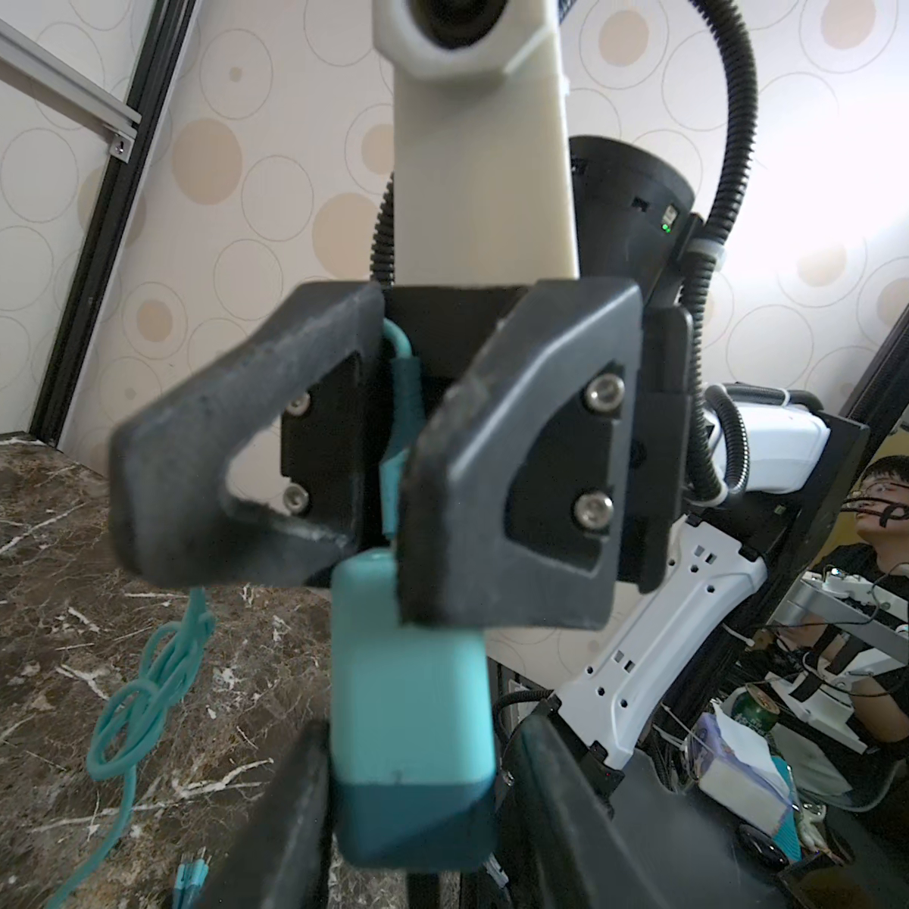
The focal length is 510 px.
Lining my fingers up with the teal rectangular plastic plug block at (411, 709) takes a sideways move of 0.001 m to the left.
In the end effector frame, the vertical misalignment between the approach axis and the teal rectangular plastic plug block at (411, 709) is 0.018 m up.
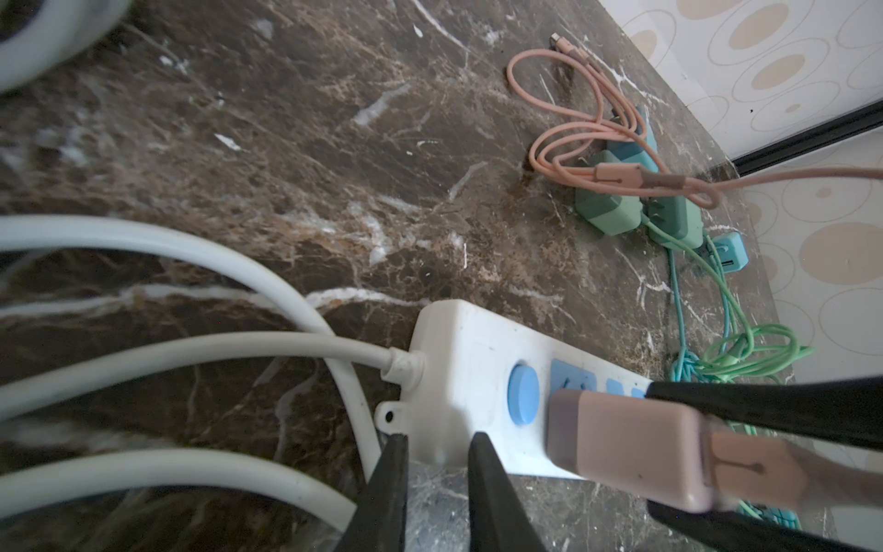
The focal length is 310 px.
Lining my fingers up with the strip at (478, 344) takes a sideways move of 0.015 m to the right.
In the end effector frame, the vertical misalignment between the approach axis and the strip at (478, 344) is 0.019 m up.
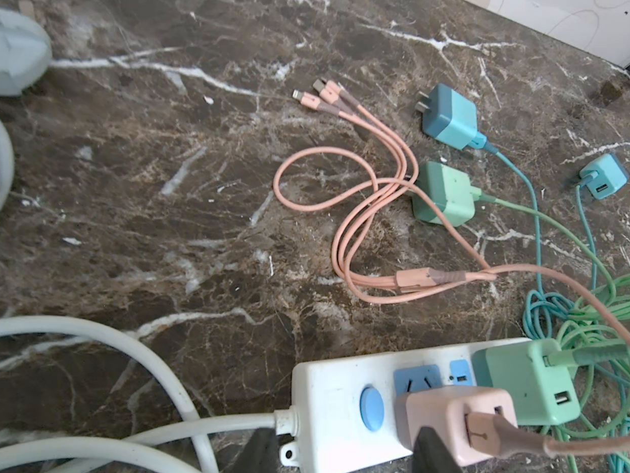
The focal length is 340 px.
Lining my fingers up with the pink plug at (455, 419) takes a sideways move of 0.051 m to the right.
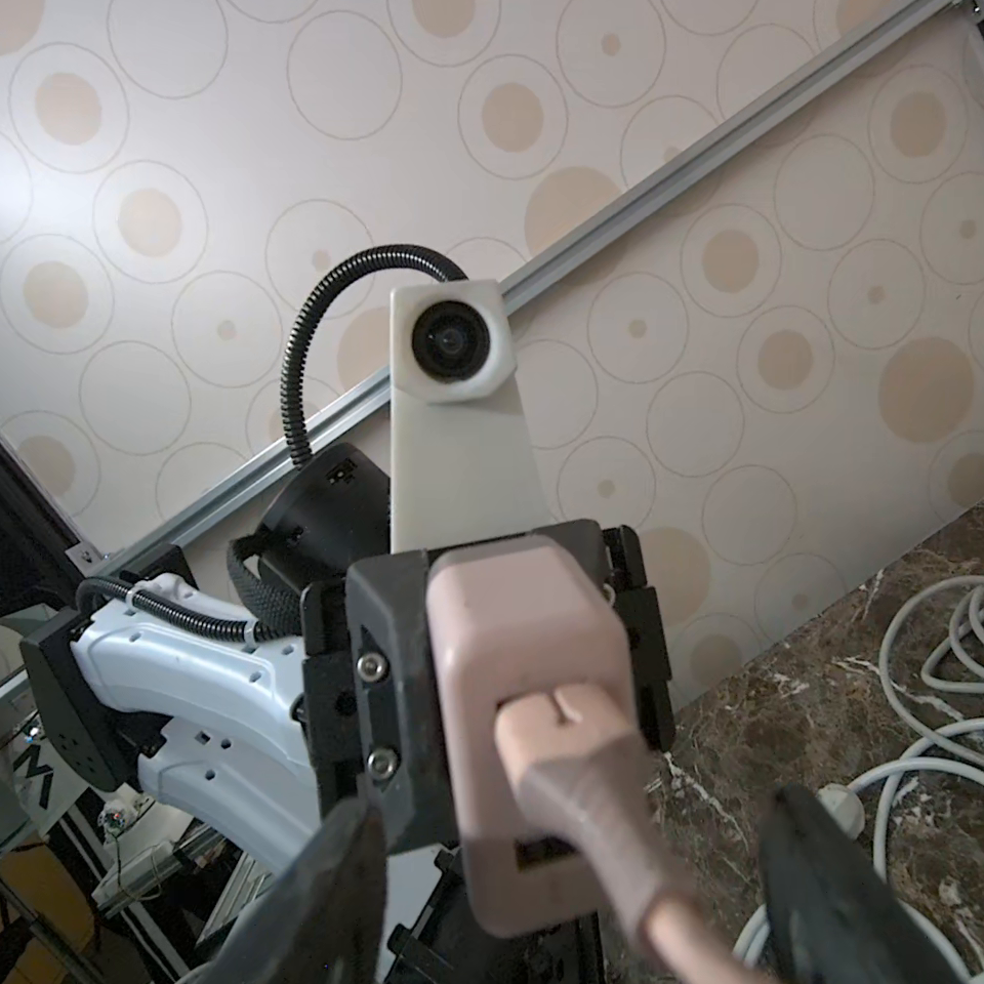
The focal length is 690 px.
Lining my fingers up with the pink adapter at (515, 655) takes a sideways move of 0.007 m to the left.
